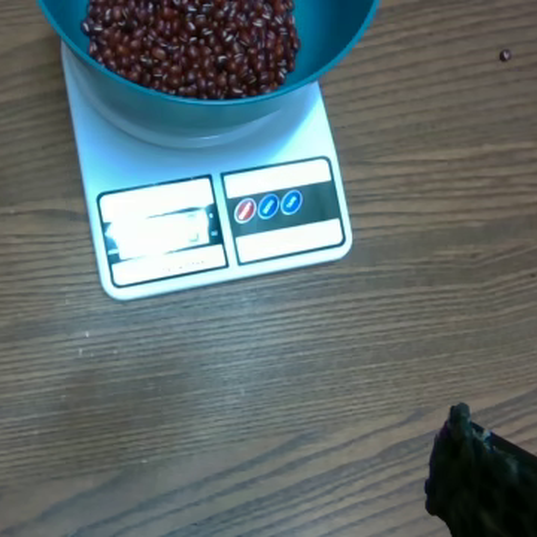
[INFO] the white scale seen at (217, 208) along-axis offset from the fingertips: 7.9 inches
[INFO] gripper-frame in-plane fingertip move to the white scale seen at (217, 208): right by 0.1 inches / down by 0.8 inches
